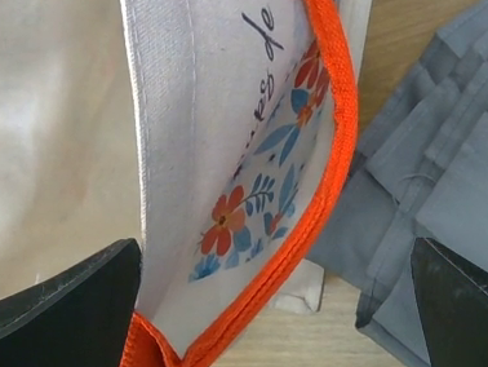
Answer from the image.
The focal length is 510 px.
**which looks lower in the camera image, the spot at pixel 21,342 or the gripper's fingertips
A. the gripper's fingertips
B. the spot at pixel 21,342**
B. the spot at pixel 21,342

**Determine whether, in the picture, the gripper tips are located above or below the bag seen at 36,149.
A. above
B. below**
B. below

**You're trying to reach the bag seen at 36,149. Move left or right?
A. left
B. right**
A. left

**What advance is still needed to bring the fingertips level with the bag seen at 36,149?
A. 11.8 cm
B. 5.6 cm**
A. 11.8 cm

